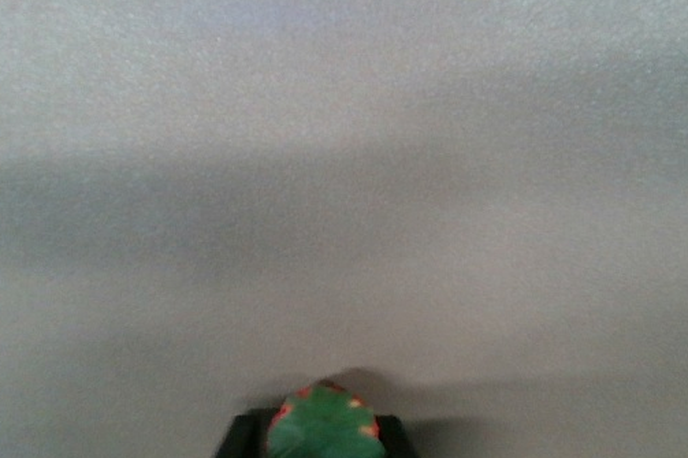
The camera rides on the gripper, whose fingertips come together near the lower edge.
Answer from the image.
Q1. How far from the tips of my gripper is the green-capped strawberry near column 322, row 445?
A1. 34mm

